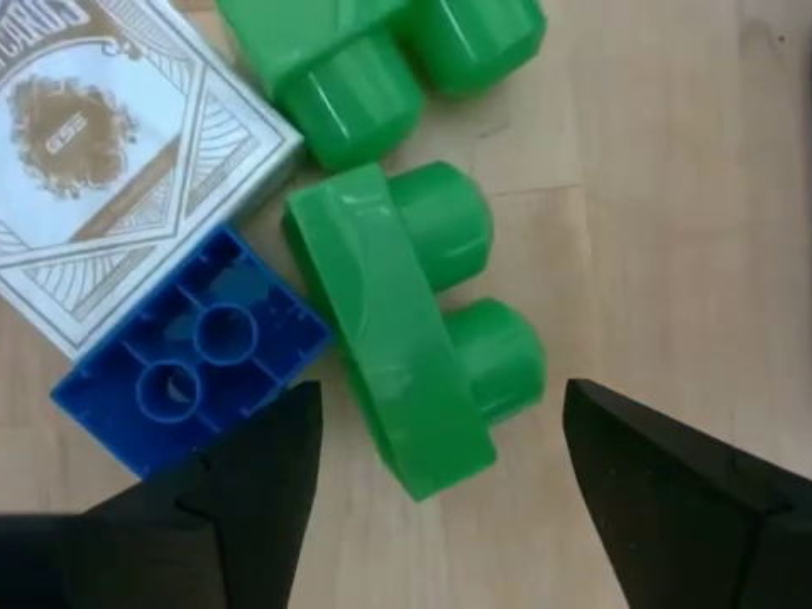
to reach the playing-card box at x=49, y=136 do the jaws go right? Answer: No.
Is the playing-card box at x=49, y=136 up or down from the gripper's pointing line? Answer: up
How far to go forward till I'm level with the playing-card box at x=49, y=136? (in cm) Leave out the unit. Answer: 1.4
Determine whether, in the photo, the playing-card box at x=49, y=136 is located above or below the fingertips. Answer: Above.
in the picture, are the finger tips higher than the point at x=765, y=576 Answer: Yes.
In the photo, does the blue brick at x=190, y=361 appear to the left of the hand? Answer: Yes.
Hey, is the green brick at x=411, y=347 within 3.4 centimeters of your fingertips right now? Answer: Yes.
